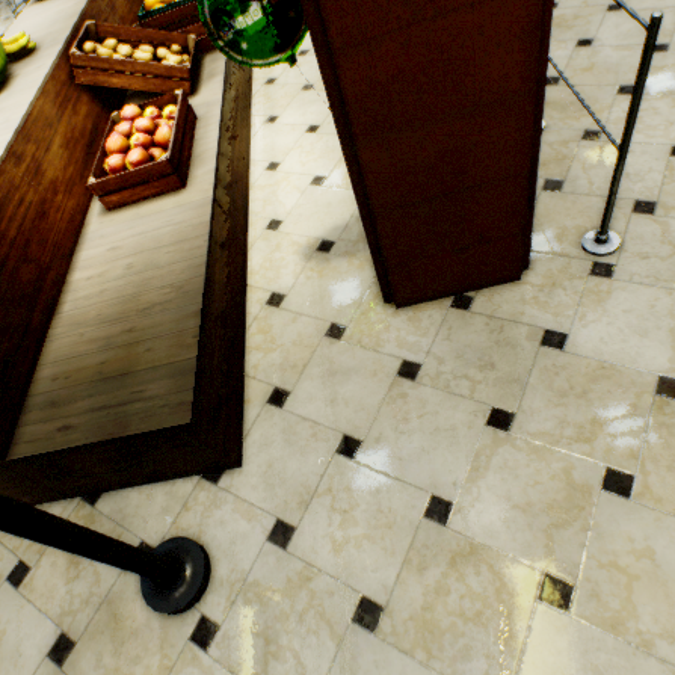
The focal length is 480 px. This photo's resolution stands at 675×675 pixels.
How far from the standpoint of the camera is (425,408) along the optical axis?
2078 millimetres

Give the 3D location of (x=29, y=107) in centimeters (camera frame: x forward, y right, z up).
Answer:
(267, -175, 130)

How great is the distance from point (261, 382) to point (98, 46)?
2782 mm

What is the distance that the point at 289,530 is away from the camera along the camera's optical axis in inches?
75.6

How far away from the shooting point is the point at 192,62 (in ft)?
10.7

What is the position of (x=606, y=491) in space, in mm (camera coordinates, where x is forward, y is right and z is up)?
(1734, 937, -542)

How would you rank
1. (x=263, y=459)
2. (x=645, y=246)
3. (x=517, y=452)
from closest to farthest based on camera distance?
(x=517, y=452) < (x=263, y=459) < (x=645, y=246)

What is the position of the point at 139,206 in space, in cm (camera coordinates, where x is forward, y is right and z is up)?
(269, -112, 74)

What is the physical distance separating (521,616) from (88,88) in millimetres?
3854

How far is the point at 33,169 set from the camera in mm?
2562

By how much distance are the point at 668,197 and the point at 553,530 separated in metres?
1.73

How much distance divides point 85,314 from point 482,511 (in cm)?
195

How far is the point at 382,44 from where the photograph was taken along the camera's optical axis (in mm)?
1433

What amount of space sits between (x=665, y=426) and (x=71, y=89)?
3.73m

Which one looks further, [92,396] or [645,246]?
[645,246]

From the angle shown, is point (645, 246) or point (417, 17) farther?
point (645, 246)

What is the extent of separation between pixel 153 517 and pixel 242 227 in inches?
68.7

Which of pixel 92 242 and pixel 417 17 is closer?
pixel 417 17

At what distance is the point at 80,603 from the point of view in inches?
76.9

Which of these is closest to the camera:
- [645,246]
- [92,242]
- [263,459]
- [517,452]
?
[517,452]

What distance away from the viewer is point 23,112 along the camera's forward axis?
8.64 ft

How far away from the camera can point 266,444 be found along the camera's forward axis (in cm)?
216

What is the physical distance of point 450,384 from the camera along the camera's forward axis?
2.11 metres
